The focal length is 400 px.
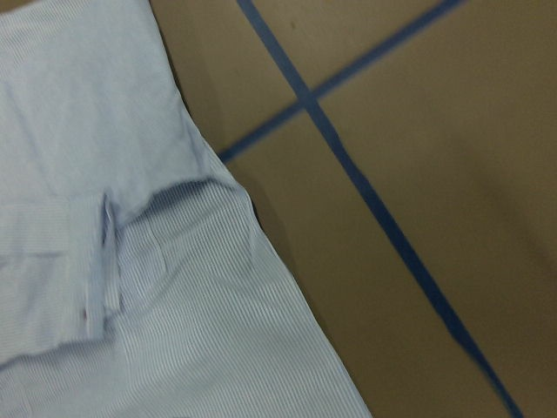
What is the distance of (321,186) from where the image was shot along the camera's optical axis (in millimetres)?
282

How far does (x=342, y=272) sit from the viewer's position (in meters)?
0.27

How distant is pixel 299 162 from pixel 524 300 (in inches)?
6.54

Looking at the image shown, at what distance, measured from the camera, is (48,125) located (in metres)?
0.35

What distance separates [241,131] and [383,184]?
112 millimetres

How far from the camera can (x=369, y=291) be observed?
0.873 feet

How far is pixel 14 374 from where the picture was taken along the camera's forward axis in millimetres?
313

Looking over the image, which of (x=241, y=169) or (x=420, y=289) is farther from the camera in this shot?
(x=241, y=169)

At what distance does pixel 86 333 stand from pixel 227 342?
0.11m

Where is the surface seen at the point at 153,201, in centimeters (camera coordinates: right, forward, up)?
(-9.9, 31.6, 0.5)

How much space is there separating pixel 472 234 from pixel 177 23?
276mm

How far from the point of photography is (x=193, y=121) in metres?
0.32

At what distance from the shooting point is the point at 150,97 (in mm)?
314

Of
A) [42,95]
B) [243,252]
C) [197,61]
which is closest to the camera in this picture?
[243,252]

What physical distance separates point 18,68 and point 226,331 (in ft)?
1.02

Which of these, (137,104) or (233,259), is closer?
(233,259)

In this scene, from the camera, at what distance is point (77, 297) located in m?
0.32

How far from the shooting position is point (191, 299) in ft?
0.98

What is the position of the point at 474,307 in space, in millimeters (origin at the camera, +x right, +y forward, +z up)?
(120, 248, -62)

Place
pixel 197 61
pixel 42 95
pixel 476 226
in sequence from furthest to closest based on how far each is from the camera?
pixel 42 95 → pixel 197 61 → pixel 476 226

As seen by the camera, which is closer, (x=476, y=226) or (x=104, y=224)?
(x=476, y=226)

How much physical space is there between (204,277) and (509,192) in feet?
0.70

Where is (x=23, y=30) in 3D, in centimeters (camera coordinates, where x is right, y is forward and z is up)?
(-23.9, 37.3, 16.5)
